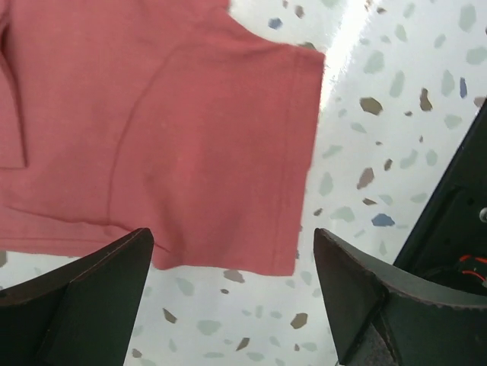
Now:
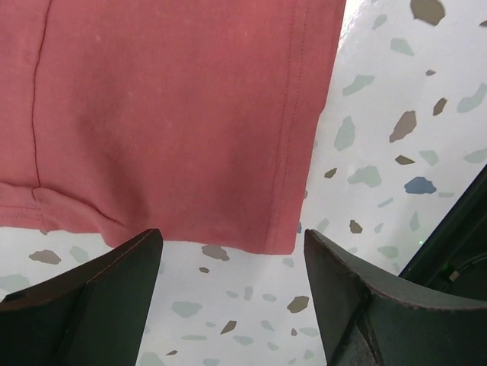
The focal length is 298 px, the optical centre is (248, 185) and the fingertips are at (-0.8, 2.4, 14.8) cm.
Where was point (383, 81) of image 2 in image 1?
[348, 149]
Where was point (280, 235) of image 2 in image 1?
[283, 260]
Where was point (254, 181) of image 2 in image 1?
[263, 218]
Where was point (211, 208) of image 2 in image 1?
[231, 239]
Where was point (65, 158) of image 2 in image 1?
[131, 204]
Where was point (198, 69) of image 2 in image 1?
[226, 143]
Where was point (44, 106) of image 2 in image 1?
[121, 168]
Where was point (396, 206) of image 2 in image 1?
[368, 236]
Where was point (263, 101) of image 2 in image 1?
[269, 162]
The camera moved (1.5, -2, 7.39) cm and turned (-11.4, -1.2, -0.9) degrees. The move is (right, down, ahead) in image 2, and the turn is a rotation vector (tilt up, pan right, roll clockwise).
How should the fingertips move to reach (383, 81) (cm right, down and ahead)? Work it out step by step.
Same point in image 1: (348, 149)
Lens distortion: small
With the camera's turn undone = (348, 149) rotated by (11.4, 1.2, 0.9) degrees = (361, 88)
Shift in x = 361 - 383 = -22 px
Pixels from centre = 361 - 248 = 113 px
Depth = (focal length * move right - pixels from centre * move ahead) / shift = (298 * 1.5 - 113 * 7.39) / (-22) = (447 - 835.07) / (-22) = -388.07 / (-22) = 17.6 cm
Right of the camera = (x - centre x) * depth / focal length = (383 - 248) * 17.6 / 298 = 8.0 cm
Down from the camera = (y - centre y) * depth / focal length = (81 - 185) * 17.6 / 298 = -6.1 cm
Offset = (right, down, depth) - fingertips = (8.0, -6.1, 17.6) - (-0.8, 2.4, 14.8) = (8.8, -8.5, 2.8) cm
Between the fingers? no
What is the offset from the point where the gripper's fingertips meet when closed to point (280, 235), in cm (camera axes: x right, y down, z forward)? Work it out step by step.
Same point in image 1: (283, 260)
Lens distortion: small
With the camera's turn undone = (283, 260) rotated by (11.4, 1.2, 0.9) degrees = (288, 200)
Shift in y = 200 - 235 = -35 px
Pixels from centre = 200 - 185 = 15 px
Depth = (focal length * move down - pixels from centre * move ahead) / shift = (298 * (-2) - 15 * 7.39) / (-35) = (-596 - 110.85) / (-35) = -706.85 / (-35) = 20.2 cm
Right of the camera = (x - centre x) * depth / focal length = (280 - 248) * 20.2 / 298 = 2.2 cm
Down from the camera = (y - centre y) * depth / focal length = (235 - 185) * 20.2 / 298 = 3.4 cm
Offset = (right, down, depth) - fingertips = (2.2, 3.4, 20.2) - (-0.8, 2.4, 14.8) = (3.0, 1.0, 5.4) cm
Between the fingers? no
